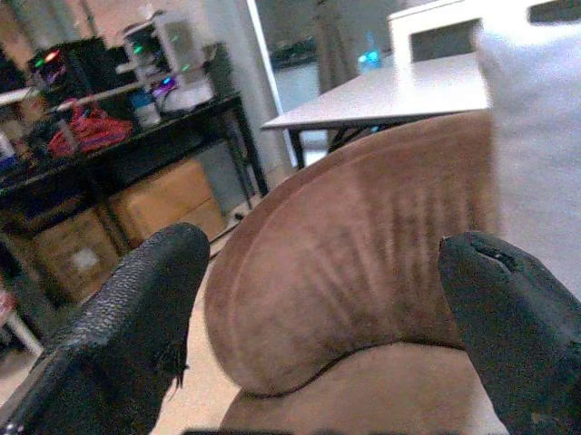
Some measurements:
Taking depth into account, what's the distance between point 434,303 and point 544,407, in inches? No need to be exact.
23 in.
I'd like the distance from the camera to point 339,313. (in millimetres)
654 mm.
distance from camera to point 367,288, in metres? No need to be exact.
0.65 m.
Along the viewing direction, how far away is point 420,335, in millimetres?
662 mm.
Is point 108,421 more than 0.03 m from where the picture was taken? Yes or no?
Yes.
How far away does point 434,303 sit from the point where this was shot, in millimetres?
618 mm.
